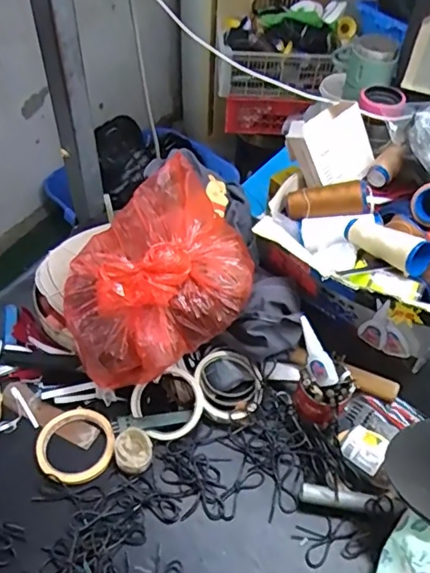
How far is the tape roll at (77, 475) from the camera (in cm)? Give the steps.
Opposite edges: (35, 445), (114, 445)
True span ≈ 9.9 cm
Apparent span = 114 - 35 = 79 px
Focal length ≈ 540 px
Distance = focal length · true span / apparent span = 540 · 9.9 / 79 = 67.7 cm
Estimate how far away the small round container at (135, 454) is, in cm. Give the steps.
Opposite edges: (133, 426), (133, 475)
True span ≈ 5.9 cm
Apparent span = 475 - 426 = 49 px
Distance = focal length · true span / apparent span = 540 · 5.9 / 49 = 65.0 cm
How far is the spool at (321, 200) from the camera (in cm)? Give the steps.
Opposite edges: (284, 203), (368, 195)
True span ≈ 11.3 cm
Apparent span = √((368 - 284)² + (203 - 195)²) = 84 px
Distance = focal length · true span / apparent span = 540 · 11.3 / 84 = 72.6 cm
